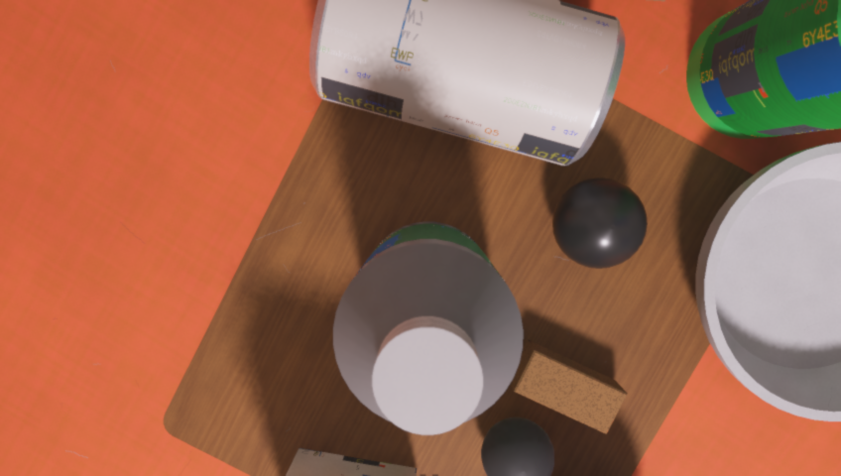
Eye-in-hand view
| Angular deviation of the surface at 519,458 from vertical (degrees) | 68 |
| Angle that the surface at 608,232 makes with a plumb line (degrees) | 82 |
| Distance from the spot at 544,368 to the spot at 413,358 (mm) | 146 |
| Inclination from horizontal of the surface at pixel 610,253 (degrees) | 36 |
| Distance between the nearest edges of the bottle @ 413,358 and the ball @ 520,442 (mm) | 43 |
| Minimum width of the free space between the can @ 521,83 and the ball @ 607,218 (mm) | 12 |
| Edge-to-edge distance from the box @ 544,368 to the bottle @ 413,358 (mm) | 26 |
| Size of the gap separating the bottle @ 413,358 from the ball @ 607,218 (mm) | 33 |
